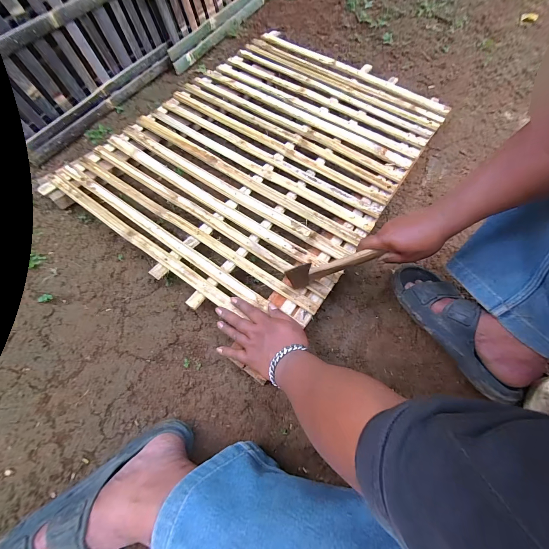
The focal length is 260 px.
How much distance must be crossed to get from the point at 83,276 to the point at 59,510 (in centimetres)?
38.8

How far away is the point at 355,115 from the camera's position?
2.379 ft

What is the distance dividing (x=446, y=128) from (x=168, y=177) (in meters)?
0.82

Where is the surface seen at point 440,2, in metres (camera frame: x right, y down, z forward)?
(0.683, -1.119, 1.082)

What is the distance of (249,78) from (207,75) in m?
0.13

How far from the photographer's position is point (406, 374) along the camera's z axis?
0.50m

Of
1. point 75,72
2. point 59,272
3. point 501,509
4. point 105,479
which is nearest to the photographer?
point 501,509

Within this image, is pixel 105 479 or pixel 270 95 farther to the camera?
pixel 270 95

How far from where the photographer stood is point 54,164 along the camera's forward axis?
0.70 m

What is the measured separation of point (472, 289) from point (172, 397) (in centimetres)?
56.8

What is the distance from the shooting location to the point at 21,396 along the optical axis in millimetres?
459

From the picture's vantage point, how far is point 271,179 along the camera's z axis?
0.62m

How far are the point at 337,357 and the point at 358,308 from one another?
4.40 inches

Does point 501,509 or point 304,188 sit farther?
point 304,188

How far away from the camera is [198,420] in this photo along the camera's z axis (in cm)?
45.7

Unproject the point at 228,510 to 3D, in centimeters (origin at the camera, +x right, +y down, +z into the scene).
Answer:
(-4.9, 25.1, 27.9)

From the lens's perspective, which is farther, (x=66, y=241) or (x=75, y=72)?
(x=75, y=72)

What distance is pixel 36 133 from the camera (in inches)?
26.02

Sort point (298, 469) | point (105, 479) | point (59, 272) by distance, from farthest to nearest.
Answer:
point (59, 272)
point (298, 469)
point (105, 479)

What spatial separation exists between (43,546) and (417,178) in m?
0.97

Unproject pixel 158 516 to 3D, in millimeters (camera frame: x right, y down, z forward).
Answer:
(-133, 278, 302)

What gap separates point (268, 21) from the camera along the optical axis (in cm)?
102.0

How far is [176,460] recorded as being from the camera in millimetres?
364
